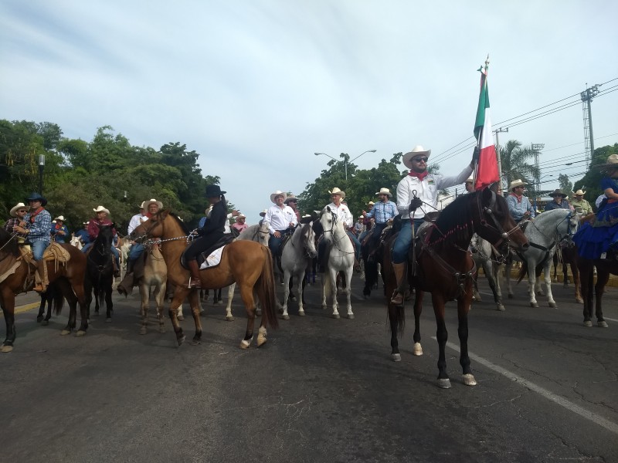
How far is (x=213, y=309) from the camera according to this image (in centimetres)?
1172

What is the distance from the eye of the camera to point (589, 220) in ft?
27.8

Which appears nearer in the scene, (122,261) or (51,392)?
(51,392)

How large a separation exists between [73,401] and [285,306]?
5.42 m

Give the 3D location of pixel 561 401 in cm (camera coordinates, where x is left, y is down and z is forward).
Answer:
(-267, 180, 461)

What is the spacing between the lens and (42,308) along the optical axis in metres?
10.1

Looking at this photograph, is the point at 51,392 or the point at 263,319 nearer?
the point at 51,392

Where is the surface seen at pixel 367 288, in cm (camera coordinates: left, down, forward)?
(-173, 171, 1295)

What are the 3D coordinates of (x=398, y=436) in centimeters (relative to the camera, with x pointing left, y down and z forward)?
(-81, 185, 394)

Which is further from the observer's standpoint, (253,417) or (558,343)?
(558,343)

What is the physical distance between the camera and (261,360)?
6531mm

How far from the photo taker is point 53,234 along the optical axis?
10844mm

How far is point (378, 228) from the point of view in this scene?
11852 millimetres

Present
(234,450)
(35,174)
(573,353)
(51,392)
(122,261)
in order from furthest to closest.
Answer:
(35,174)
(122,261)
(573,353)
(51,392)
(234,450)

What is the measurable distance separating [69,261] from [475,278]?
7.70m

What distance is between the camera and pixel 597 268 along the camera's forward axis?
845cm

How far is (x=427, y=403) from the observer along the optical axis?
469cm

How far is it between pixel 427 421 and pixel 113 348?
18.5ft

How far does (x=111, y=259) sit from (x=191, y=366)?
4.89 metres

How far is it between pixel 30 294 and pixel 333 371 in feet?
49.3

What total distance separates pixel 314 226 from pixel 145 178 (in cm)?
4028

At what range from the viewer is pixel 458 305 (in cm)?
535

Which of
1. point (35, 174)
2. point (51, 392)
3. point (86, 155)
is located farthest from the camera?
point (86, 155)
